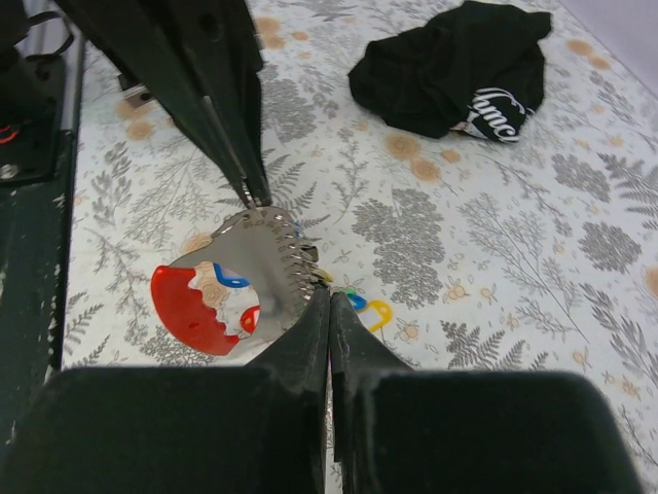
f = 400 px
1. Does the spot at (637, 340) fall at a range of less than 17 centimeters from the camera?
No
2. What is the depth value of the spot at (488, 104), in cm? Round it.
About 43 centimeters
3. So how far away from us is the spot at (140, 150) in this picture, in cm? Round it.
About 41 centimeters
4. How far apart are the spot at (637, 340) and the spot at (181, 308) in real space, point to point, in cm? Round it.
About 37 centimeters
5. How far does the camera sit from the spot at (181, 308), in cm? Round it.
About 21 centimeters
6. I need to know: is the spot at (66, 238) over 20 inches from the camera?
No
